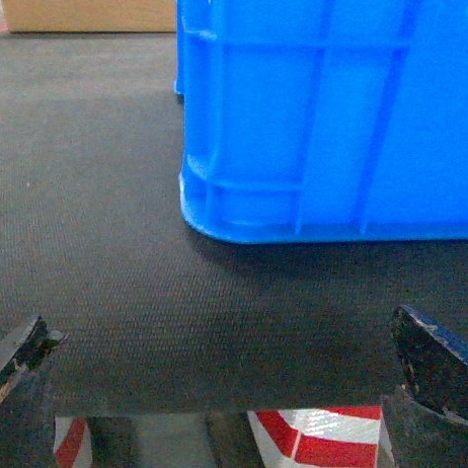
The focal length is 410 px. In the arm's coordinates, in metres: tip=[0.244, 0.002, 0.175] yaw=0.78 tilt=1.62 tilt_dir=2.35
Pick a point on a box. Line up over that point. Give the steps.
Box: pixel (345, 112)
Where the gripper would land: (212, 439)
Error right in the image: about 0.059 m
Error up in the image: about 0.091 m
Image right, in the arm's axes = (cos(yaw), sin(yaw)) = (cos(0.78), sin(0.78)) = (0.711, 0.703)
Image up, in the arm's axes = (-sin(yaw), cos(yaw)) = (-0.703, 0.711)
Move = error right * image right + error up * image up = 0.059 * (0.711, 0.703) + 0.091 * (-0.703, 0.711) = (-0.022, 0.106) m
Goal = tip + move = (0.244, 0.002) + (-0.022, 0.106) = (0.222, 0.108) m
Distance to move = sqrt((-0.022)^2 + 0.106^2) = 0.108 m
Lined up before the move (within 0.02 m)? 0.108 >= 0.02, so no
